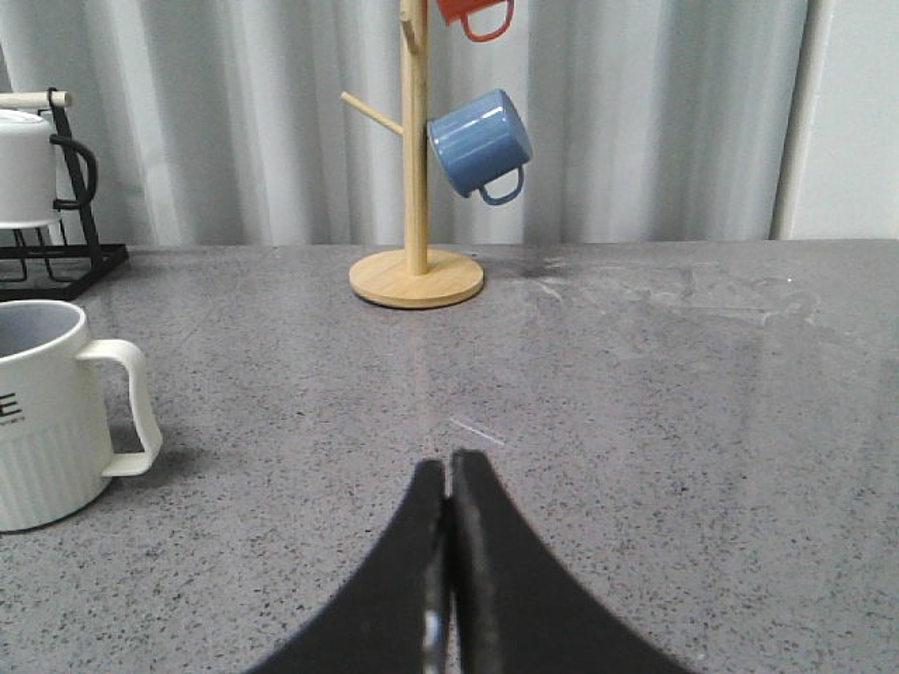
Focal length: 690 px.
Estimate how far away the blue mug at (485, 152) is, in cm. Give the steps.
True size: about 7.4 cm
Opposite edges: (445, 173), (525, 133)
Size in pixels = sqrt((525 - 445)^2 + (173 - 133)^2) = 89 px
Depth = focal length * true size / size in pixels = 690 * 7.4 / 89 = 57.4 cm
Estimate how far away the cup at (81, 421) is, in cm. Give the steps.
True size: about 10.3 cm
Opposite edges: (81, 309), (81, 509)
Size in pixels = 509 - 309 = 200 px
Depth = focal length * true size / size in pixels = 690 * 10.3 / 200 = 35.5 cm
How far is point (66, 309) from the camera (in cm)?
36.8
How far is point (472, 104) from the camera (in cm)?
57.0
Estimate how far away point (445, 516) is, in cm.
9.4
